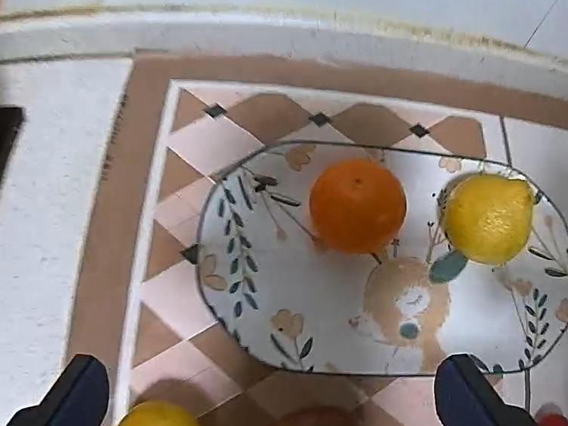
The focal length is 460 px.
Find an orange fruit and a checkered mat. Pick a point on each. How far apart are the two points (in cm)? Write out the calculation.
Orange fruit: pixel (357, 205), depth ≈ 27.3 cm
Checkered mat: pixel (191, 314), depth ≈ 30.1 cm
Difference across the image ≈ 12.6 cm
Depth difference = 30.1 - 27.3 = 2.8 cm
Total distance = √(difference across the image² + depth difference²) = √(12.6² + 2.8²) = 12.9 cm
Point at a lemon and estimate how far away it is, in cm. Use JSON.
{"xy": [487, 218], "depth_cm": 26.6}
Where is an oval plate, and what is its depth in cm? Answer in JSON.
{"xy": [244, 314], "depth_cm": 28.5}
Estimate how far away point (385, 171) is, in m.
0.285
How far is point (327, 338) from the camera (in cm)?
28.7
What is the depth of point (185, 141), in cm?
34.6
